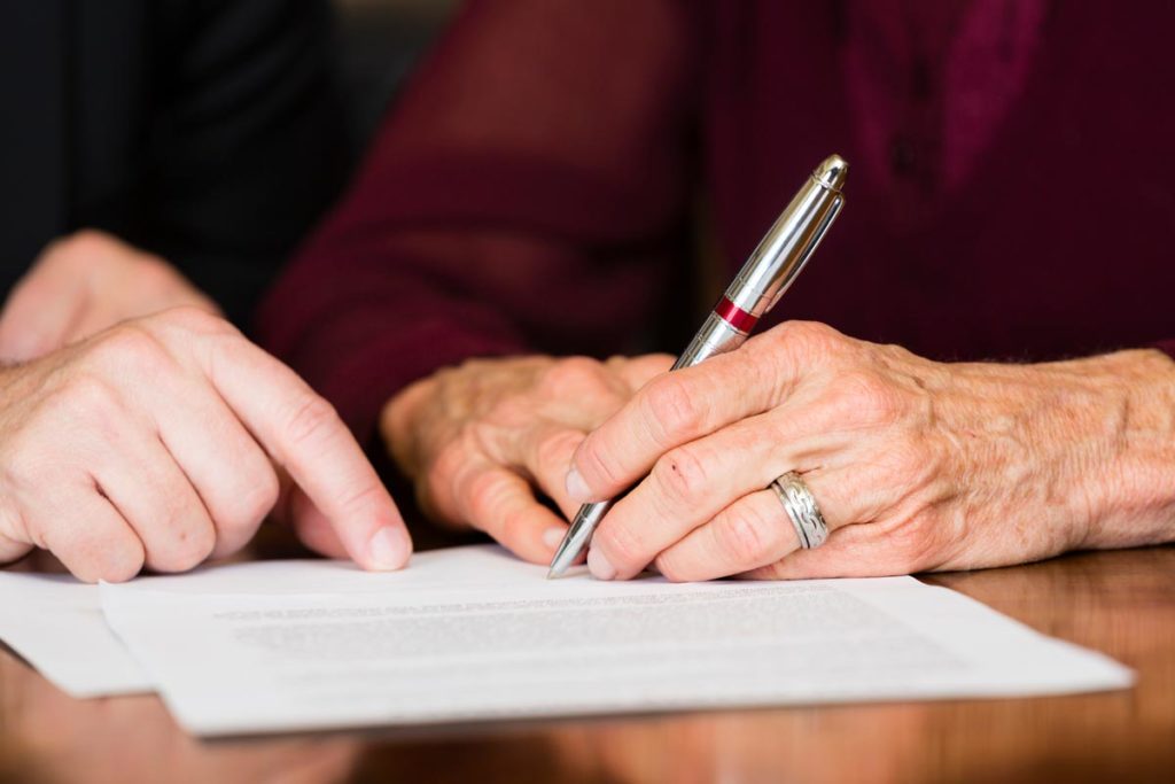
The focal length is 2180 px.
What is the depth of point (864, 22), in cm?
91.3
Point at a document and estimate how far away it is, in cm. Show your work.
Pixel: (559, 644)
Opposite edges: (115, 630), (1130, 673)
Span in the image = sqrt((1130 - 115)^2 + (673 - 630)^2) = 1016 px
Real span: about 25.1 cm
Depth = focal length * real span / span in the image = 2180 * 25.1 / 1016 = 53.9 cm
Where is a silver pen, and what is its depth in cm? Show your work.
Pixel: (744, 303)
Opposite edges: (546, 575), (846, 162)
Span in the image = sqrt((846 - 546)^2 + (575 - 162)^2) = 510 px
Real span: about 14.6 cm
Depth = focal length * real span / span in the image = 2180 * 14.6 / 510 = 62.4 cm
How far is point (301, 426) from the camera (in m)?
0.660
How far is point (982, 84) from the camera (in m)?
0.863
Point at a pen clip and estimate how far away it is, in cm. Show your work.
Pixel: (811, 246)
Opposite edges: (765, 313), (842, 196)
Span in the image = sqrt((842 - 765)^2 + (313 - 196)^2) = 140 px
Real span: about 4.0 cm
Depth = focal length * real span / span in the image = 2180 * 4.0 / 140 = 62.3 cm
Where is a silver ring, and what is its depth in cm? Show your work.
Pixel: (801, 510)
Opposite edges: (784, 474), (819, 545)
Span in the image = sqrt((819 - 784)^2 + (545 - 474)^2) = 79 px
Real span: about 2.2 cm
Depth = focal length * real span / span in the image = 2180 * 2.2 / 79 = 60.7 cm
